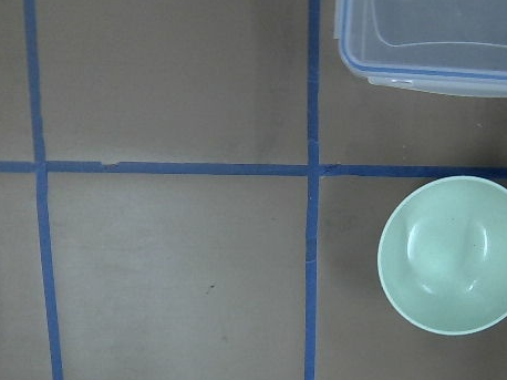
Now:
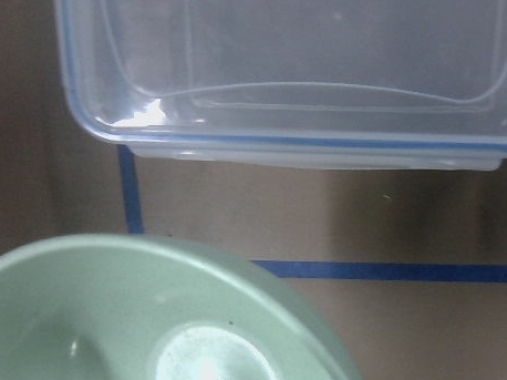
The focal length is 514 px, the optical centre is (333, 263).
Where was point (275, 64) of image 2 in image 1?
[416, 40]
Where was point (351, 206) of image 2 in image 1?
[457, 130]
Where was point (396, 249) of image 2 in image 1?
[483, 158]
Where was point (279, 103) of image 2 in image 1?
[417, 64]
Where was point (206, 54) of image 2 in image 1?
[373, 31]
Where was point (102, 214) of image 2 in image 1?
[290, 133]
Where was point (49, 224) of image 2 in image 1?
[250, 139]
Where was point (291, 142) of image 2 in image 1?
[465, 75]
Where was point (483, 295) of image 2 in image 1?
out of view
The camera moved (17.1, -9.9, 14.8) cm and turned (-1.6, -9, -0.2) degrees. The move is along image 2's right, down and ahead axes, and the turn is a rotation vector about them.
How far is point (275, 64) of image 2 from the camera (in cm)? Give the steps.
Same point in image 1: (416, 40)
Lens distortion: small
Corrected for the turn = (416, 40) rotated by (1.6, 9, 0.2) degrees = (504, 14)
Disparity in x = 504 − 275 = 229 px
Pixels from centre = 504 − 333 = 171 px
Depth = (focal length × move right − pixels from centre × move ahead) / disparity = (514 × 17.1 − 171 × 14.8) / 229 = (8789.4 − 2530.8) / 229 = 6258.6 / 229 = 27.3 cm
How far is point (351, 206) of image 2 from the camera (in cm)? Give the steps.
Same point in image 1: (457, 130)
Lens distortion: small
Corrected for the turn = (457, 130) rotated by (1.6, 9, 0.2) degrees = (548, 108)
Disparity in x = 548 − 351 = 197 px
Pixels from centre = 548 − 333 = 215 px
Depth = (focal length × move right − pixels from centre × move ahead) / disparity = (514 × 17.1 − 215 × 14.8) / 197 = (8789.4 − 3182) / 197 = 5607.4 / 197 = 28.5 cm
